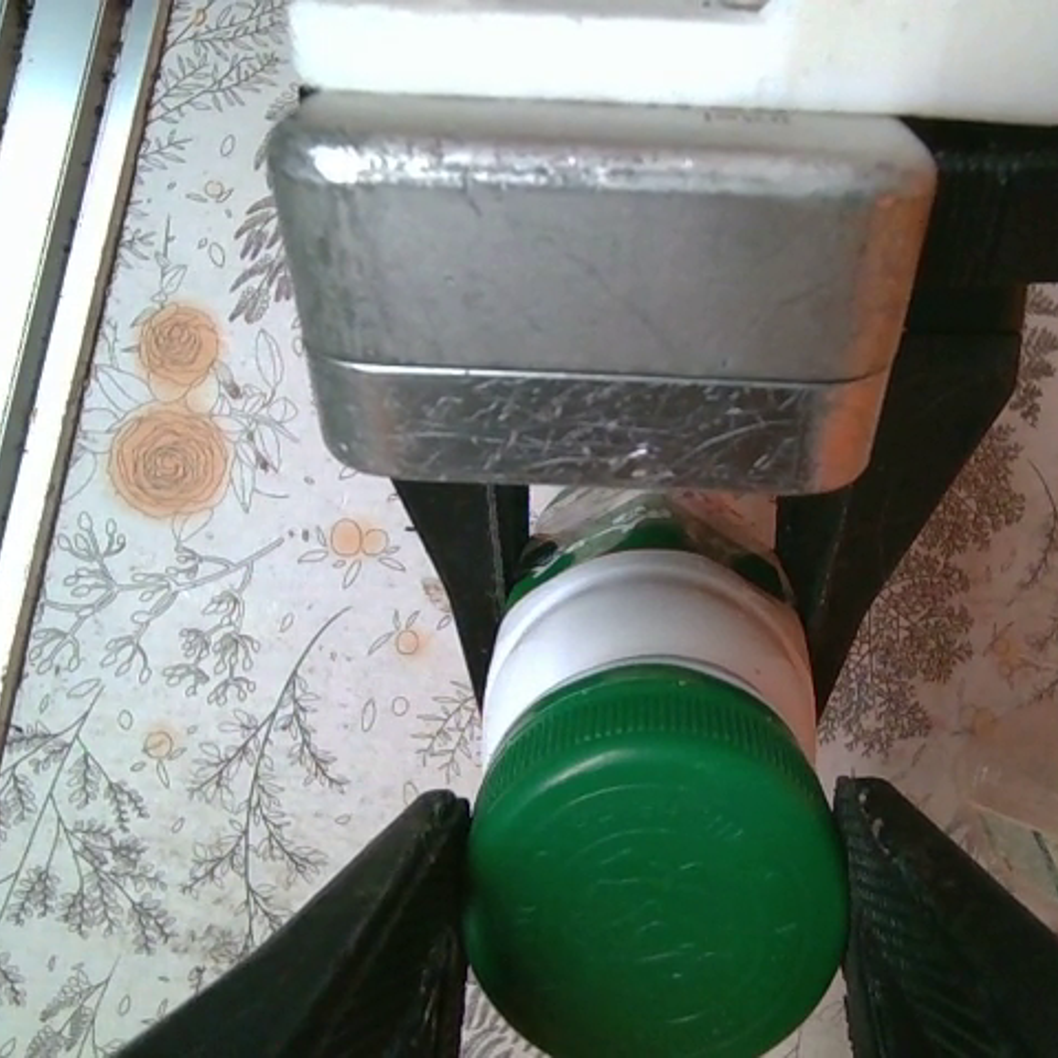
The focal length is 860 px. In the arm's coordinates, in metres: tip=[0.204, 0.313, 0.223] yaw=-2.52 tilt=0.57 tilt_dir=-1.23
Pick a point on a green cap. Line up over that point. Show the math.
Green cap: at (660, 904)
Going straight down, the gripper lands at: (649, 824)
Error right in the image ≈ -0.002 m
Error up in the image ≈ -0.003 m
Image right, in the arm's axes = (cos(yaw), sin(yaw)) = (cos(-2.52), sin(-2.52)) = (-0.813, -0.582)
Image up, in the arm's axes = (-sin(yaw), cos(yaw)) = (0.582, -0.813)
Move = error right × image right + error up × image up = -0.002 × (-0.813, -0.582) + (-0.003) × (0.582, -0.813) = (0.000, 0.004) m
Target = tip + move = (0.204, 0.313) + (0.000, 0.004) = (0.204, 0.317) m
Length of the move = √(0.000² + 0.004²) = 0.004 m
Lined up before the move (within 0.02 m)? 0.004 < 0.02, so yes
